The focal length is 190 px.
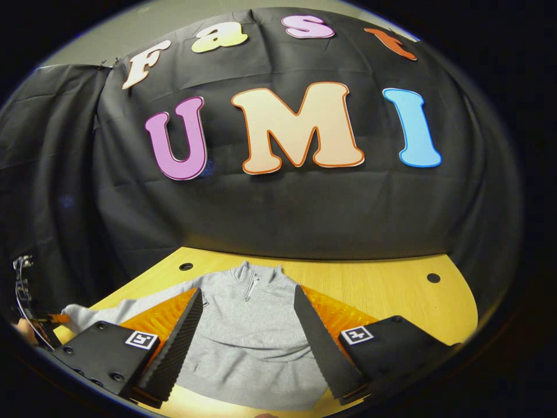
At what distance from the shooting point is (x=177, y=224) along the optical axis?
0.70 meters

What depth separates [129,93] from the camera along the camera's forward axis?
19.71 inches

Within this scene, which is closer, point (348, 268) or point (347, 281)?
point (347, 281)

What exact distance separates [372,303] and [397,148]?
0.51m

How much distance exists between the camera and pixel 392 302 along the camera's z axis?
14.37 inches

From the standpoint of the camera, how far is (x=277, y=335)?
10.94 inches

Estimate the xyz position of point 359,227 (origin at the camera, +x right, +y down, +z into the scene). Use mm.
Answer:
(263, 66, 558)

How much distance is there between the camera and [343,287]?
1.531ft

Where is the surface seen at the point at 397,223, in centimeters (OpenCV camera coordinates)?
(39.8, 4.8, 52.2)

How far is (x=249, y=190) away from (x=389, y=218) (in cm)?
46.9

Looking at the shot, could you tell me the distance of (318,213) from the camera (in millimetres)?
574

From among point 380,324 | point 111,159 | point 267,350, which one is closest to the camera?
point 380,324

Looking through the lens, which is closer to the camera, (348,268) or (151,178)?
(348,268)

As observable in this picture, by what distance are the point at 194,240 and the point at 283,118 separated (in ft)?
2.07

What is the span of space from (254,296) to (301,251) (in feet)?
0.83

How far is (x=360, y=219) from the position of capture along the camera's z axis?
21.67 inches

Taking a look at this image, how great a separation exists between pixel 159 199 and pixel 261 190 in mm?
445

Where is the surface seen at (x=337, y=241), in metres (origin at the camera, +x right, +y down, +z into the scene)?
(0.199, 0.117, 0.586)

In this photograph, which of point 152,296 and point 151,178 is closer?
point 152,296

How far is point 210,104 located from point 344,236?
2.202 feet

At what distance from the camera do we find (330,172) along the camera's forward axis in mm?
532

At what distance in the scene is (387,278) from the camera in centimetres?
46.7

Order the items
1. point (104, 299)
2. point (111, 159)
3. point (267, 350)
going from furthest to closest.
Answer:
1. point (111, 159)
2. point (104, 299)
3. point (267, 350)
